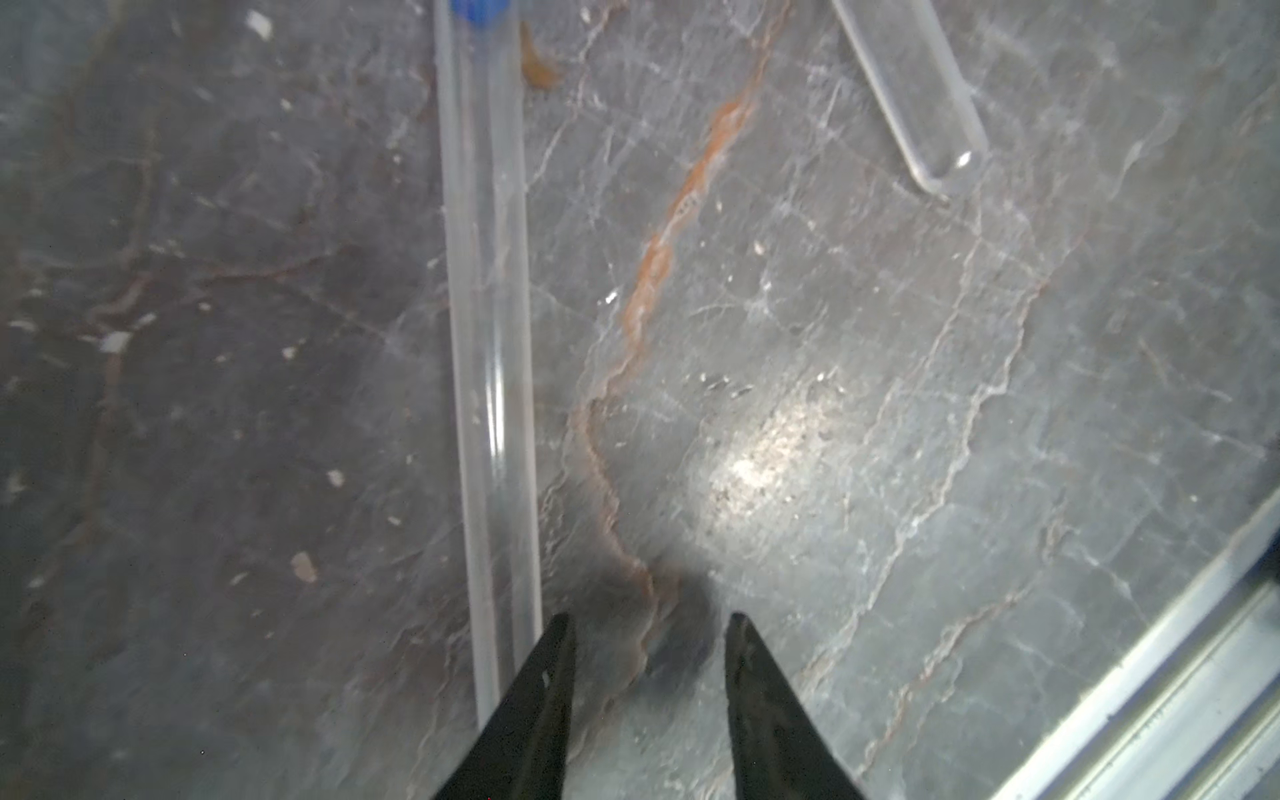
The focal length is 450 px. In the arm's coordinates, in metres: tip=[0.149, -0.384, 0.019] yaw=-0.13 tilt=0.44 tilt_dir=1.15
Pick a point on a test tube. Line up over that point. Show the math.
Test tube: at (895, 31)
Spot straight below the gripper: (642, 625)
Error right in the picture ≈ 0.057 m
Error up in the picture ≈ 0.122 m
Picture right, in the arm's axes = (cos(yaw), sin(yaw)) = (cos(-0.13), sin(-0.13)) = (0.992, -0.130)
Picture up, in the arm's axes = (-sin(yaw), cos(yaw)) = (0.130, 0.992)
Move = error right × picture right + error up × picture up = 0.057 × (0.992, -0.130) + 0.122 × (0.130, 0.992) = (0.072, 0.114) m
Goal = tip + move = (0.149, -0.384) + (0.072, 0.114) = (0.221, -0.270) m
Length of the move = √(0.072² + 0.114²) = 0.135 m
Lined up to begin with (within 0.02 m)? 0.135 ≥ 0.02, so no
